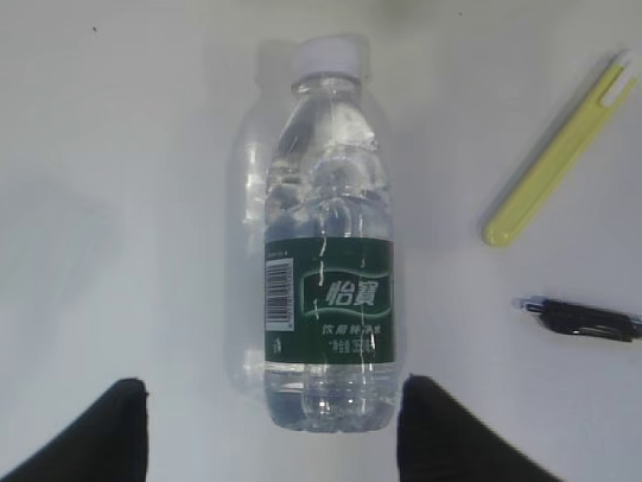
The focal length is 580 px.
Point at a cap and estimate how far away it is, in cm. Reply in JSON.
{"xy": [329, 54], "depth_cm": 27.0}
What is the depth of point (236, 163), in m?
0.305
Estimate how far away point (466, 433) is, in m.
0.093
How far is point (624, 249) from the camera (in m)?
0.313
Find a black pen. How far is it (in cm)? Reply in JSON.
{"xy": [569, 319], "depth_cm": 30.3}
